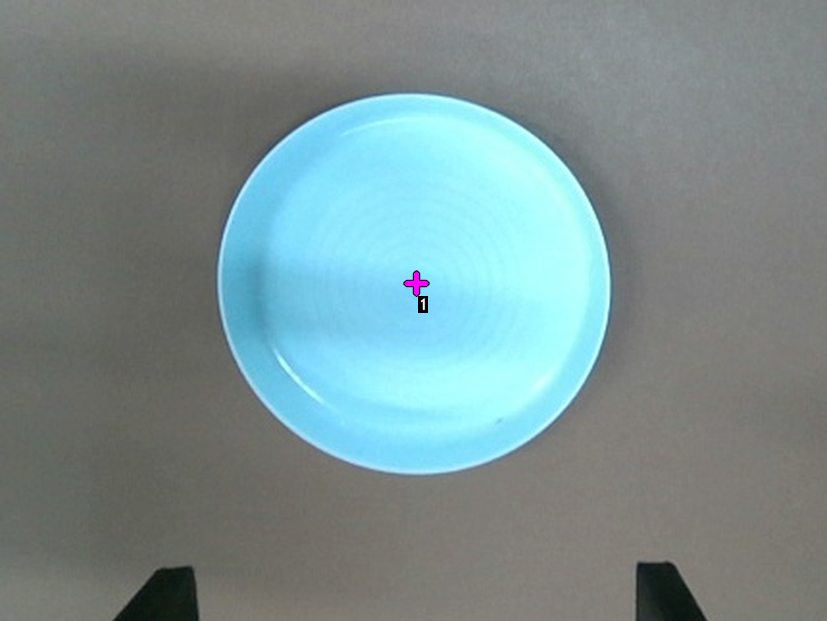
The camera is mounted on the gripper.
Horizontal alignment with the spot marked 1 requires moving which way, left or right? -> left
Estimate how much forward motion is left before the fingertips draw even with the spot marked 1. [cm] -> 21.3
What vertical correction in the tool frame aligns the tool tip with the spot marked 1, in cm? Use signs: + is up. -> +4.7
